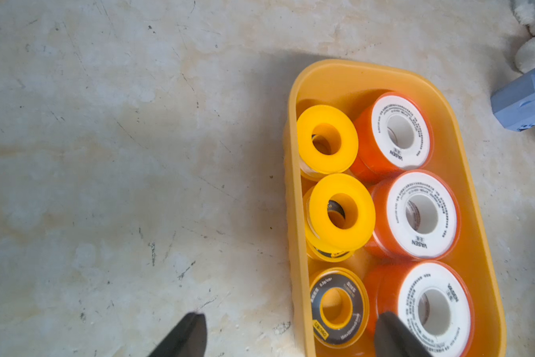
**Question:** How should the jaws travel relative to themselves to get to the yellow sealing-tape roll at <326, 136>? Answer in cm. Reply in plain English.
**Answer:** To get to the yellow sealing-tape roll at <326, 136>: 2.7 centimetres to the right, 0.9 centimetres up and 16.3 centimetres forward.

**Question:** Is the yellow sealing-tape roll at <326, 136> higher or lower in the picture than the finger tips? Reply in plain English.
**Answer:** In the picture, the yellow sealing-tape roll at <326, 136> appears higher than the finger tips.

